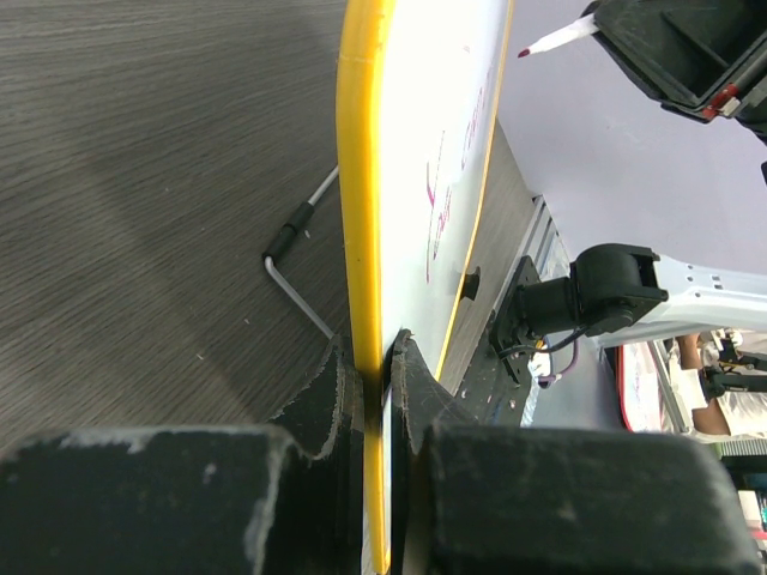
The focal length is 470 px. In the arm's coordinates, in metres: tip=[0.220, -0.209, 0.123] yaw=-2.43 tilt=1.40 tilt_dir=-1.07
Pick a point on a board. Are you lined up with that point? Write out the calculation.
Board: at (420, 62)
Where the gripper would land if lowered vertically: (186, 397)
Error right in the image ≈ -0.046 m, after correcting for the viewing angle (in raw pixels, the point is right of the landing spot)
Error up in the image ≈ 0.045 m
Image right, in the arm's axes = (cos(yaw), sin(yaw)) = (cos(-2.43), sin(-2.43)) = (-0.757, -0.653)
Image up, in the arm's axes = (-sin(yaw), cos(yaw)) = (0.653, -0.757)
Move = error right × image right + error up × image up = -0.046 × (-0.757, -0.653) + 0.045 × (0.653, -0.757) = (0.064, -0.004) m
Goal = tip + move = (0.220, -0.209) + (0.064, -0.004) = (0.284, -0.213) m
Length of the move = √(0.064² + (-0.004)²) = 0.064 m
Lined up (within 0.02 m)? 0.064 ≥ 0.02, so no
